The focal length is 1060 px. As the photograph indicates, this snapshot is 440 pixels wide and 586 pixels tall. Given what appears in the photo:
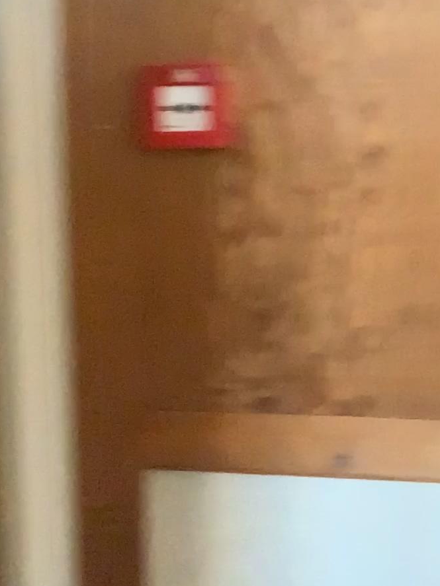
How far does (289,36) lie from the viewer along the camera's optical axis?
1632mm

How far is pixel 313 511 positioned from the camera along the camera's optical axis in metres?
1.83

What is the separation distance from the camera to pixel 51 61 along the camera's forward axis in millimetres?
1571

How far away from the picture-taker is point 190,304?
1740 millimetres

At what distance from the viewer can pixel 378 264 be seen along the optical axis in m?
1.70

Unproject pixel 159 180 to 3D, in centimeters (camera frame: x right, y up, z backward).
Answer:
(-10, 18, -170)

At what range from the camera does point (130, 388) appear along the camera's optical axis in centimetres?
178

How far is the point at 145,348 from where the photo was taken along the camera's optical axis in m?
1.76

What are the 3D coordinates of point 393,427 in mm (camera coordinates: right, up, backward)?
(282, -220, -1760)

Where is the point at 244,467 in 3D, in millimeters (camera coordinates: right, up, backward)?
(41, -295, -1806)

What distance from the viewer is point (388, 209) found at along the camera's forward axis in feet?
5.51

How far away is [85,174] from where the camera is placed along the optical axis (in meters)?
1.71
